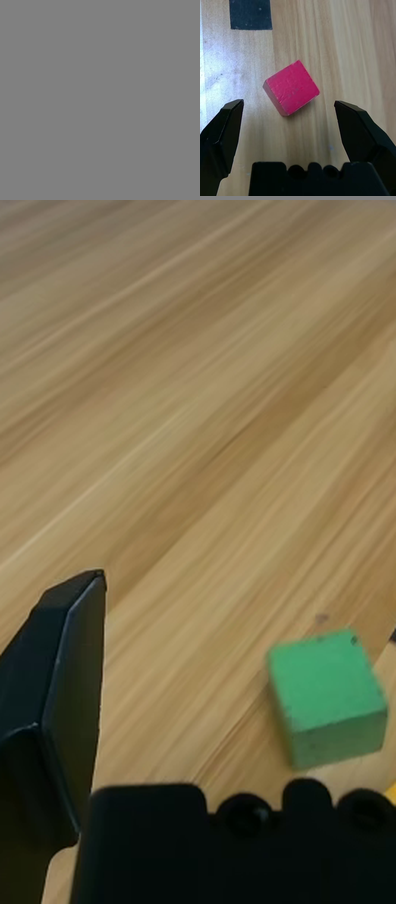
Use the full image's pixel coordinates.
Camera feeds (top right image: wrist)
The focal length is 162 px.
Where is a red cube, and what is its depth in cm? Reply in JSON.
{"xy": [291, 87], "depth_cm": 15.1}
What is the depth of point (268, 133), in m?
0.176
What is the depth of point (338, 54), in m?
0.200
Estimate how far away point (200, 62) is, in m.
0.176
